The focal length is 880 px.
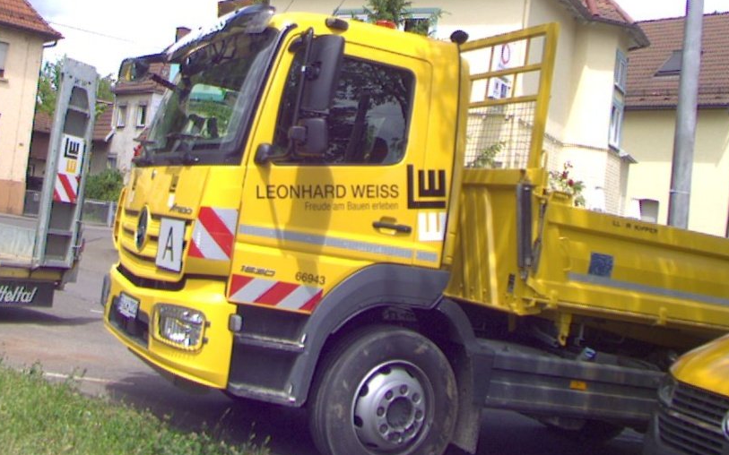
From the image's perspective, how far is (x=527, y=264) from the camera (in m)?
5.84

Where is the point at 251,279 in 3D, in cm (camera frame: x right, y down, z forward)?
(-65, 28, 498)

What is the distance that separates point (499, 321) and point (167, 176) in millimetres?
2612

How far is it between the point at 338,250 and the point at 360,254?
28 centimetres

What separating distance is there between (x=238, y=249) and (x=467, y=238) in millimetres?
2047

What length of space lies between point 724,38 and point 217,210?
1309 inches

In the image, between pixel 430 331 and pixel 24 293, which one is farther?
pixel 24 293

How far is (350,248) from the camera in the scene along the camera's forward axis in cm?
523

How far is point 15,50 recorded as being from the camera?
35.8m

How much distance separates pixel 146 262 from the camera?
18.8 feet

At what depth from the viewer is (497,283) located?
6.17m

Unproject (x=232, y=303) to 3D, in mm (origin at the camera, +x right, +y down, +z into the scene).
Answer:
(-762, 414, 5021)

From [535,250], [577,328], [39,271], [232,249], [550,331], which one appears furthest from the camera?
[39,271]

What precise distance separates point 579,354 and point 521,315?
806 mm

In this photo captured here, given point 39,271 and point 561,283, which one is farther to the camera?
point 39,271

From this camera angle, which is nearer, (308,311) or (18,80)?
(308,311)

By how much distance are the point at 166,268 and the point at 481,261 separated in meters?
2.25

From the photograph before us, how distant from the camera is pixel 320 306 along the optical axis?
17.0ft

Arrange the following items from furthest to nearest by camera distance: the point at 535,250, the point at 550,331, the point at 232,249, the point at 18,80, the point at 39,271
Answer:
the point at 18,80 > the point at 39,271 > the point at 550,331 > the point at 535,250 > the point at 232,249

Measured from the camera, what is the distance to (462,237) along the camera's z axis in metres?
6.41

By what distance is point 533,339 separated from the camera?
6600 millimetres

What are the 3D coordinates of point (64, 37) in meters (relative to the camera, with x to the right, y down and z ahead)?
(-12.91, -7.87, 36.54)

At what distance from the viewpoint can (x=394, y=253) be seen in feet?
17.5
